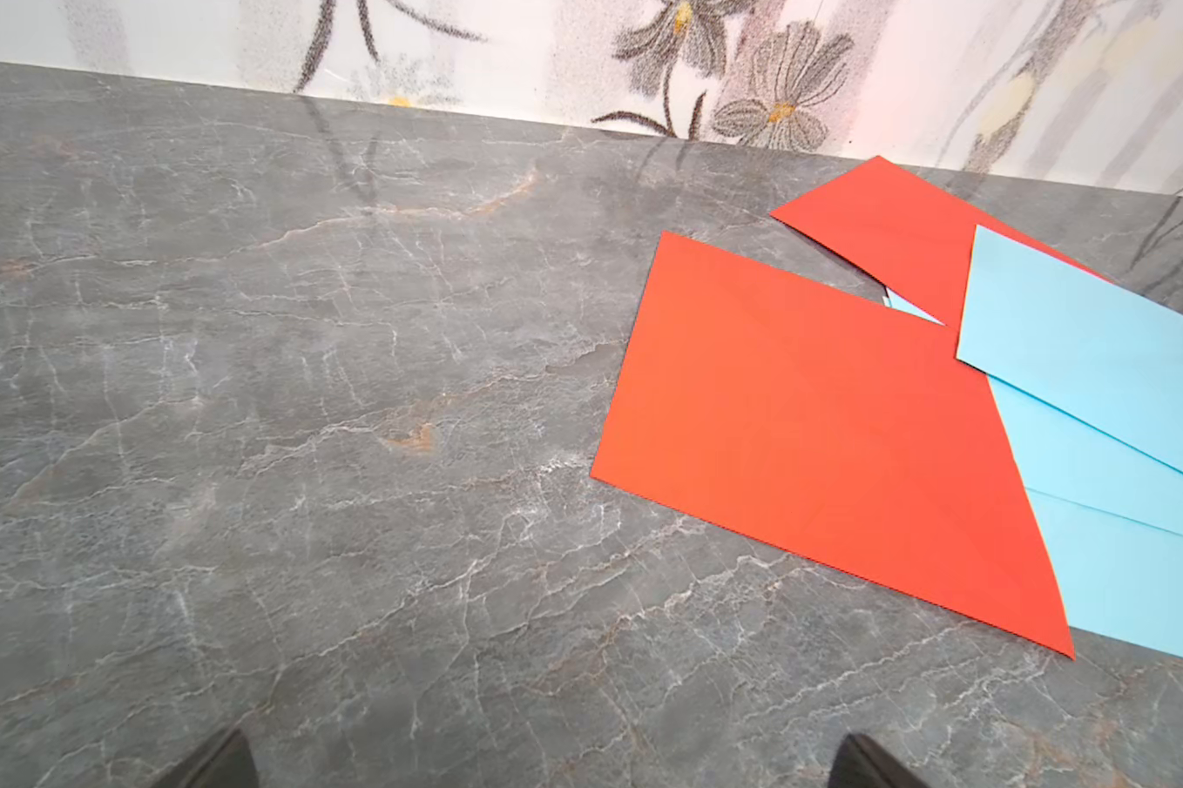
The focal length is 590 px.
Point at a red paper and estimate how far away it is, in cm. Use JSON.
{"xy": [801, 418], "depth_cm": 26.9}
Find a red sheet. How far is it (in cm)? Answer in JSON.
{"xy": [877, 215], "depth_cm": 41.5}
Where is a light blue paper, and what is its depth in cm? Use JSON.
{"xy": [1156, 589], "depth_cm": 24.1}
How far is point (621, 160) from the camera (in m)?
0.399
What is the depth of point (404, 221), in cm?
31.3
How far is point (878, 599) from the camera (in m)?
0.215
